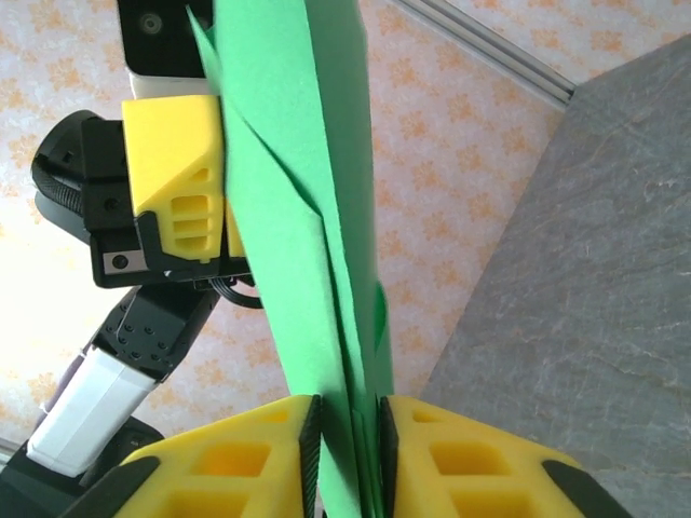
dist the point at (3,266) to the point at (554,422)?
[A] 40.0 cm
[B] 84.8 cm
[B] 84.8 cm
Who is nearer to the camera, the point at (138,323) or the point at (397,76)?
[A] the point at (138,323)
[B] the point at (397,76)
[A] the point at (138,323)
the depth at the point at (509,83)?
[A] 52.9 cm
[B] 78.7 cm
[B] 78.7 cm
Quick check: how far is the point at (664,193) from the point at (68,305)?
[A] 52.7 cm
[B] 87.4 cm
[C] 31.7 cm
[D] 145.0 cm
[B] 87.4 cm
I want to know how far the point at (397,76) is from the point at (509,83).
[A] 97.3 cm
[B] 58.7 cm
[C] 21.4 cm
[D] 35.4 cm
[C] 21.4 cm
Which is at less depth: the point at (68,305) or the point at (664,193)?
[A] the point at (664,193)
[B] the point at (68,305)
[A] the point at (664,193)
